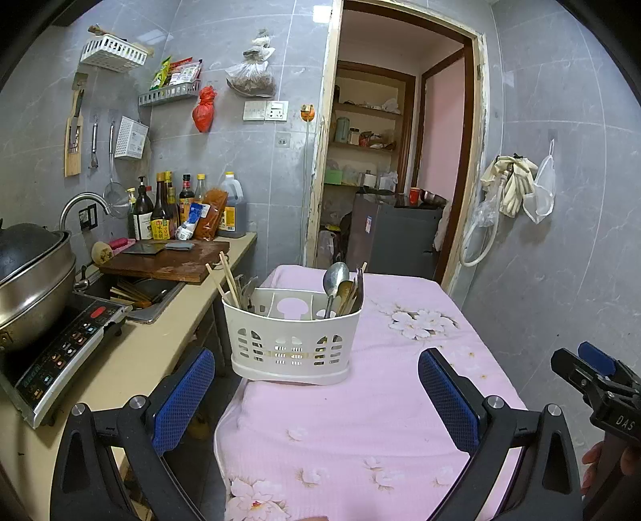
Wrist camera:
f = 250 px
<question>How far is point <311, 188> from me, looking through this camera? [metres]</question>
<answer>approx. 0.929 m</answer>
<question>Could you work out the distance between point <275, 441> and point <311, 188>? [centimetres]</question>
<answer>approx. 87.5 cm</answer>
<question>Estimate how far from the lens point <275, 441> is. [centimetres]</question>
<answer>approx. 25.1 cm</answer>
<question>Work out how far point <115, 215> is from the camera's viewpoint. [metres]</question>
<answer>approx. 0.671 m</answer>
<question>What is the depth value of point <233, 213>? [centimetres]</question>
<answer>approx. 84.9 cm</answer>
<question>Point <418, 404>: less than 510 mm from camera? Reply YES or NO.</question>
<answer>YES</answer>
